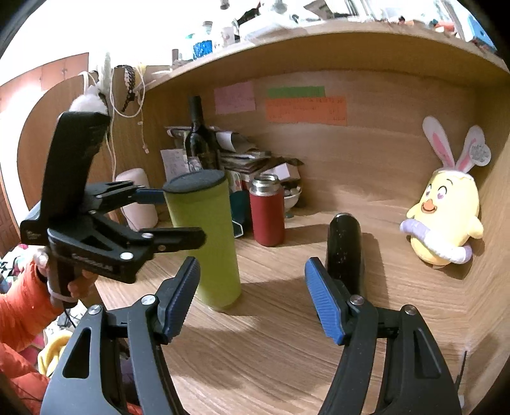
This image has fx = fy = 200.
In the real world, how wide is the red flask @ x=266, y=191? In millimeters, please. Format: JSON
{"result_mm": 59}
